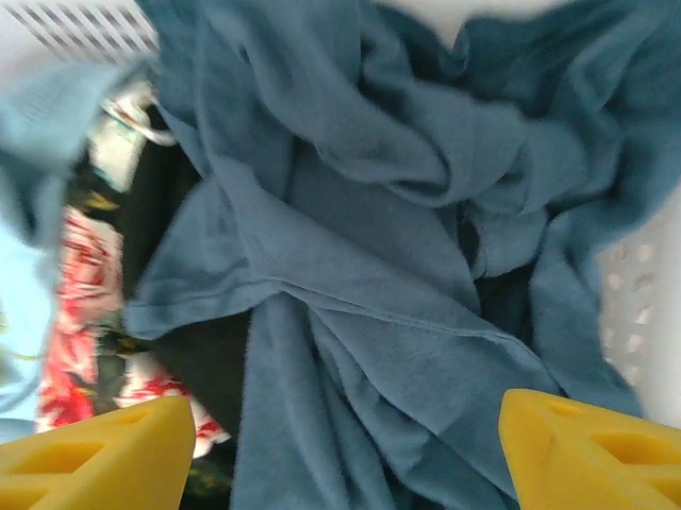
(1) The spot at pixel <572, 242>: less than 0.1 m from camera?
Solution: nope
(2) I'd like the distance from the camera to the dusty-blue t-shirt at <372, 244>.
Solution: 0.160 m
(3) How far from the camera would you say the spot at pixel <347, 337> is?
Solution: 0.145 m
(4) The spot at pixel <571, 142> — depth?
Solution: 0.141 m
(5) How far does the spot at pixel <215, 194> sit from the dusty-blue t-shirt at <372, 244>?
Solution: 0.066 m
